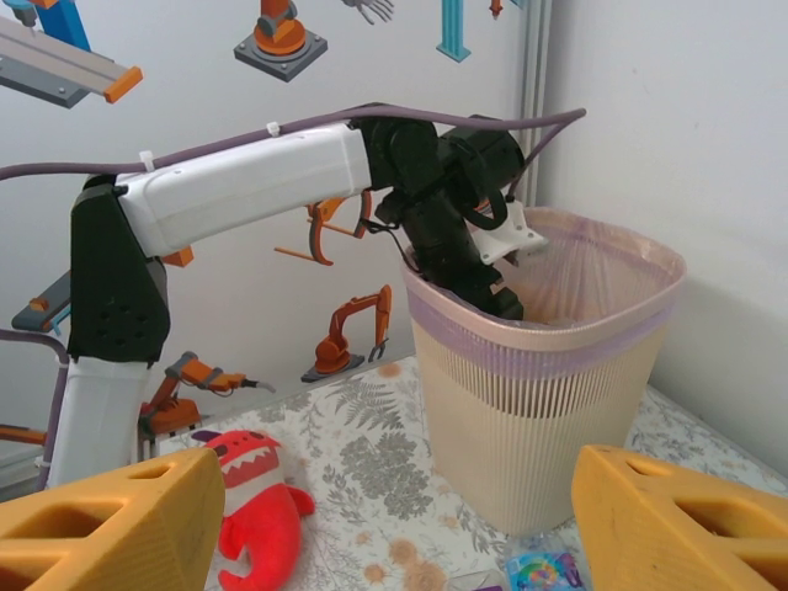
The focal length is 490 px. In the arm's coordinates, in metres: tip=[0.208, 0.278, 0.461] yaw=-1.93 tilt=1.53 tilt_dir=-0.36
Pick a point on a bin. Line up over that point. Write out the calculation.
Bin: pixel (521, 393)
Going straight down, the gripper lands: below the image
Gap right in the image ≈ 0.100 m
Gap up in the image ≈ 0.266 m
Image right, in the arm's axes = (cos(yaw), sin(yaw)) = (cos(-1.93), sin(-1.93)) = (-0.352, -0.936)
Image up, in the arm's axes = (-sin(yaw), cos(yaw)) = (0.936, -0.352)
Move = gap right × image right + gap up × image up = 0.100 × (-0.352, -0.936) + 0.266 × (0.936, -0.352) = (0.214, -0.187) m
Goal = tip + move = (0.208, 0.278) + (0.214, -0.187) = (0.422, 0.091) m
Length of the move = √(0.214² + (-0.187)²) = 0.284 m
Lined up to begin with (within 0.02 m)? 0.284 ≥ 0.02, so no
